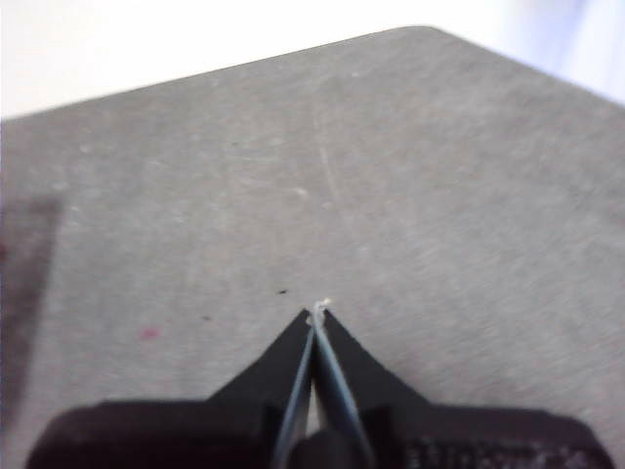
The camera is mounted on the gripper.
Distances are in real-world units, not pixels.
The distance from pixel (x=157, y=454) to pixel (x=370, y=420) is 30 mm.
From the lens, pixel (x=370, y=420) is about 67 mm away.
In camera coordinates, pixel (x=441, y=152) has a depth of 410 mm.
